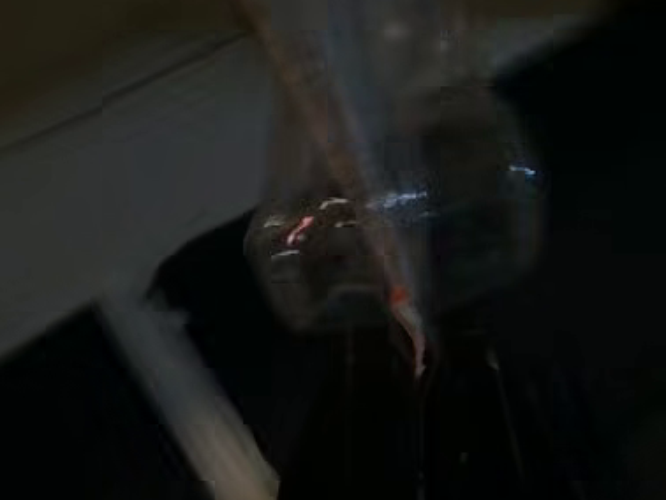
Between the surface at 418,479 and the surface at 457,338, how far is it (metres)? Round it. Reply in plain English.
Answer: From the surface at 457,338 to the surface at 418,479 it is 0.02 metres.
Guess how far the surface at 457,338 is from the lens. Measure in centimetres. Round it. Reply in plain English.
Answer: Measured from the camera, the surface at 457,338 is 9 centimetres away.
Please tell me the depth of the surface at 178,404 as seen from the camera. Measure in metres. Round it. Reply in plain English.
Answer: The camera is separated from the surface at 178,404 by 0.64 metres.
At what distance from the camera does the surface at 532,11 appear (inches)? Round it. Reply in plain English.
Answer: Relative to the camera, the surface at 532,11 sits at a depth of 31 inches.
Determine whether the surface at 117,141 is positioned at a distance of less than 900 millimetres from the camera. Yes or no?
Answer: Yes
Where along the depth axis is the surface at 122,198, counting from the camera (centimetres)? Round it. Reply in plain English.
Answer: Seen from the camera, the surface at 122,198 lies at a depth of 69 centimetres.
